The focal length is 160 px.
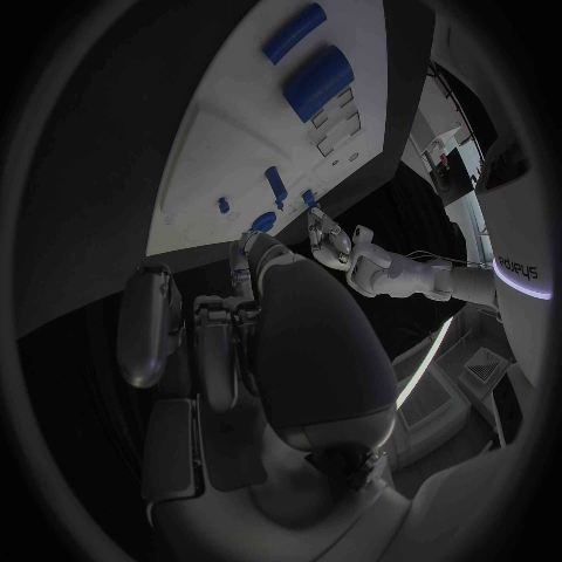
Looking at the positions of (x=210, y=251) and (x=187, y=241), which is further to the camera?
(x=210, y=251)

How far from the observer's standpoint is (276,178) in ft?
0.610

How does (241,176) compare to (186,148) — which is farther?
(241,176)

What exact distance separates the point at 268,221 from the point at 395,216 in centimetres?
126.7

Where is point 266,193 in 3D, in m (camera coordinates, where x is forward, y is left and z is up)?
(0.245, 0.016, 0.114)

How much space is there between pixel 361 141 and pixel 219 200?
0.257 meters

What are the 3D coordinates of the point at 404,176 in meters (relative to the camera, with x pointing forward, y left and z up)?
(1.030, -1.160, 0.754)

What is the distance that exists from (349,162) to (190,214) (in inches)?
12.23

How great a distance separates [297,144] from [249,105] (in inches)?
3.76

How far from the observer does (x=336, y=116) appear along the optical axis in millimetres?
139

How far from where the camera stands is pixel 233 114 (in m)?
0.106

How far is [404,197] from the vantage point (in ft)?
3.468

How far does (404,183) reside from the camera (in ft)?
3.423

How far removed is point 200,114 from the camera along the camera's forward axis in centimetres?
8.3

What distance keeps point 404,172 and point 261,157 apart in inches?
63.28

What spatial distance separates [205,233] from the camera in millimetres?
266

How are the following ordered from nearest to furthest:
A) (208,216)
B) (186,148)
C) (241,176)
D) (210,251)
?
(186,148)
(241,176)
(208,216)
(210,251)

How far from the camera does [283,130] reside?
0.151m

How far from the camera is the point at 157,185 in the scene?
0.129 m

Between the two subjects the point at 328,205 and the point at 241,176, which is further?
the point at 328,205

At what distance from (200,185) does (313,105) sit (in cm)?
12.7

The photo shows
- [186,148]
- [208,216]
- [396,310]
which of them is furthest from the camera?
[396,310]

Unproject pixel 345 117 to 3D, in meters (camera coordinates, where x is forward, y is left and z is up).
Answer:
(0.141, -0.084, 0.157)
